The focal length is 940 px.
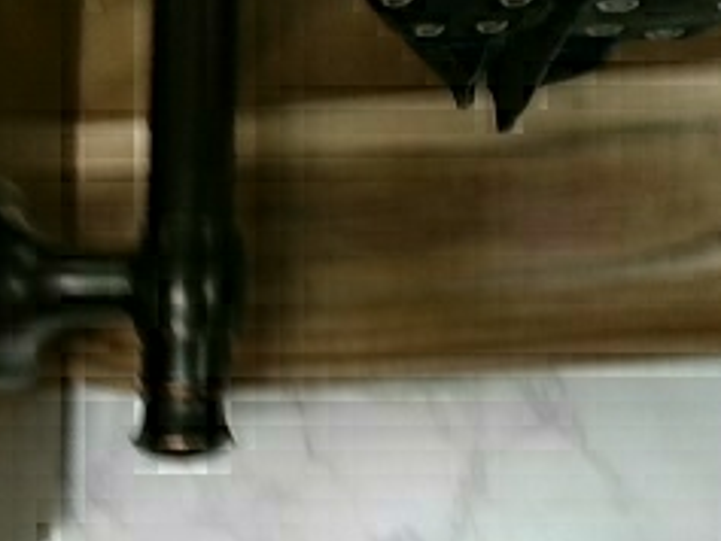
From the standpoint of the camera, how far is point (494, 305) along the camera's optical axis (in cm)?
29.2

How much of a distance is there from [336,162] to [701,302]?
119mm

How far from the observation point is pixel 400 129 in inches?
11.80

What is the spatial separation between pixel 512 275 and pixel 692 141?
6.9cm

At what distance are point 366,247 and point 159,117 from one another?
0.089m

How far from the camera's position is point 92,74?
0.302 meters

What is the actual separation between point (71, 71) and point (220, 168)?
93 millimetres

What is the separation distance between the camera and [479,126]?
299 millimetres

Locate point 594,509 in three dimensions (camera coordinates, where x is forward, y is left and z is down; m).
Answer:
(0.298, -0.073, 0.074)

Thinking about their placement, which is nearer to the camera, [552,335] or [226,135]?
[226,135]

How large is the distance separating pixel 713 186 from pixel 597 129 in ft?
0.128

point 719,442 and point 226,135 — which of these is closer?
point 226,135

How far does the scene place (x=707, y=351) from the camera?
288 mm

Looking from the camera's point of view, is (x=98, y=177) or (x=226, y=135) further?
(x=98, y=177)

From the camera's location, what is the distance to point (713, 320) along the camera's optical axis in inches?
11.43

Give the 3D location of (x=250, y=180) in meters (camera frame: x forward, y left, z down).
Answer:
(0.299, 0.035, -0.029)

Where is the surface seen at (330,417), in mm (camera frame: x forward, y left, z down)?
(303, 10, 48)

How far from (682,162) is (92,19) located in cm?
19.4

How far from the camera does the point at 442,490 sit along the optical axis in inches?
11.80

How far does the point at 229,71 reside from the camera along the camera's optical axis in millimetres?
237

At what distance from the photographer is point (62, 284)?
221 millimetres
